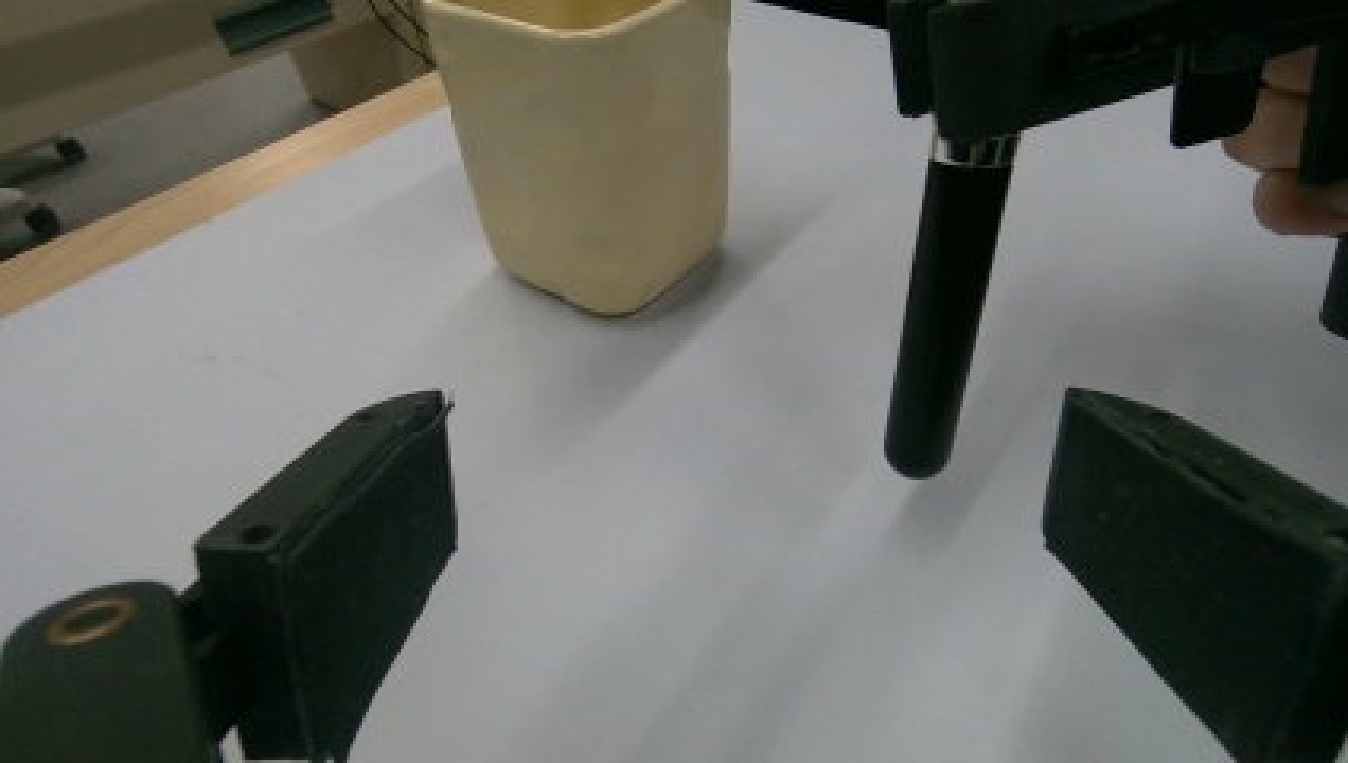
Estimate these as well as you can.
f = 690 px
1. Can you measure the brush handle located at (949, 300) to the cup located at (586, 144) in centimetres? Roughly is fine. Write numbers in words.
twelve centimetres
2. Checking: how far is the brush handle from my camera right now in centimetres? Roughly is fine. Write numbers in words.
fifteen centimetres
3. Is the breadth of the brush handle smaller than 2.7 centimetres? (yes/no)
yes
